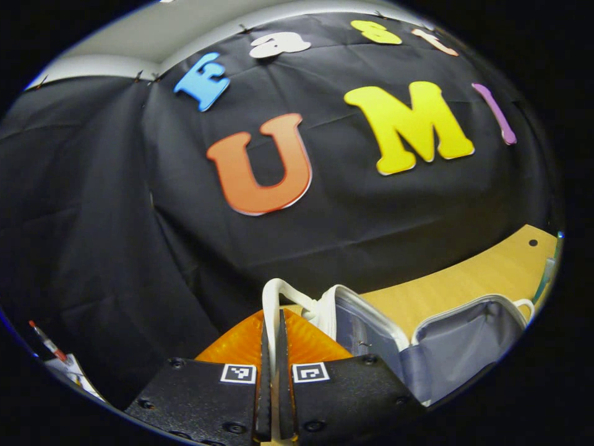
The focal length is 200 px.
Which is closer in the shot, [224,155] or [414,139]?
[414,139]

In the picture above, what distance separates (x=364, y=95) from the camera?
0.44 m

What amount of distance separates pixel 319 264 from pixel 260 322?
463 millimetres

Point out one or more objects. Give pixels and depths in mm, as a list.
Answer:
- suitcase handle (270, 310): 120 mm

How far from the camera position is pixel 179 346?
1.458ft

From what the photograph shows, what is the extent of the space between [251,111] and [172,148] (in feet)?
1.02

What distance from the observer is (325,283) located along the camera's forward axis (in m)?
0.57

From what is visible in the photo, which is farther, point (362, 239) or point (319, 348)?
point (362, 239)

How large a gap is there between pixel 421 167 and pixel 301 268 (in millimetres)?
489

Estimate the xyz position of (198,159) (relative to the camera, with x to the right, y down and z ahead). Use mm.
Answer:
(-314, -237, 549)

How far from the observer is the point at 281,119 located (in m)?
0.50

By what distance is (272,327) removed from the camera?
10.3cm

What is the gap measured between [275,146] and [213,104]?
0.31 m

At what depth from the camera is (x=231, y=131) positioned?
1.728ft

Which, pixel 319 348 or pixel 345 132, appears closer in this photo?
pixel 319 348

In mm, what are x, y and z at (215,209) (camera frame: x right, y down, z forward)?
(-250, -50, 568)

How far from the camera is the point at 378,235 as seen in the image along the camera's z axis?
517 millimetres

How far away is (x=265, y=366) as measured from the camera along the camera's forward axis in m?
0.07
